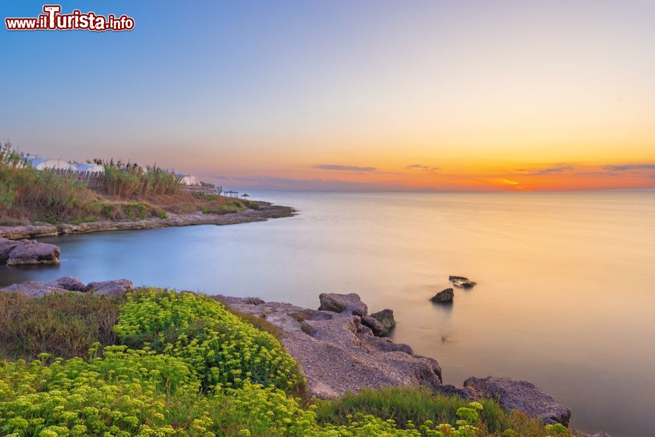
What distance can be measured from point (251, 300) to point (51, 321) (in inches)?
278

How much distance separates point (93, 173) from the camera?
49781 millimetres

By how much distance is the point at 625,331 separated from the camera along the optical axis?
48.7 feet

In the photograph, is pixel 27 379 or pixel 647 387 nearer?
pixel 27 379

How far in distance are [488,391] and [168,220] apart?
42346 mm

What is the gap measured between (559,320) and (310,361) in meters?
11.9

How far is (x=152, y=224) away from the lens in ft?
137

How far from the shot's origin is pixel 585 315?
1672 centimetres

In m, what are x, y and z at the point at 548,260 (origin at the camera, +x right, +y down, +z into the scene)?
(16.06, 3.04, 29.62)

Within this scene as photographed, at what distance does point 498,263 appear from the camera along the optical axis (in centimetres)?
2852

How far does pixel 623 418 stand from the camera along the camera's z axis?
8.95m

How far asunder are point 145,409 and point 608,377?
12.0 m

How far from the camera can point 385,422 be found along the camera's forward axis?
15.7 feet

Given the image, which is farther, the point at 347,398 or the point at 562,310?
the point at 562,310

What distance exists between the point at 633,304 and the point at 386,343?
1402 centimetres

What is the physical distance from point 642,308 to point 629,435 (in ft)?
40.0

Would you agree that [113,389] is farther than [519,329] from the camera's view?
No

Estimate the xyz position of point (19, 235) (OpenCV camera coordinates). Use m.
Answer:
(-22.54, 1.25, 29.83)

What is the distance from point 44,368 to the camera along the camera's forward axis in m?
5.26

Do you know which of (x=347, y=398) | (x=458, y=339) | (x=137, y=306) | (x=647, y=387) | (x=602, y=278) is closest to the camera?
(x=347, y=398)

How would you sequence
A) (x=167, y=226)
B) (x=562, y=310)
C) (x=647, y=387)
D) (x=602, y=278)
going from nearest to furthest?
(x=647, y=387) < (x=562, y=310) < (x=602, y=278) < (x=167, y=226)

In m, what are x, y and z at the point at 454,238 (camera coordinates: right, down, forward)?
(13.22, 2.04, 42.31)

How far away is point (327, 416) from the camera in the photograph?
5.59 meters
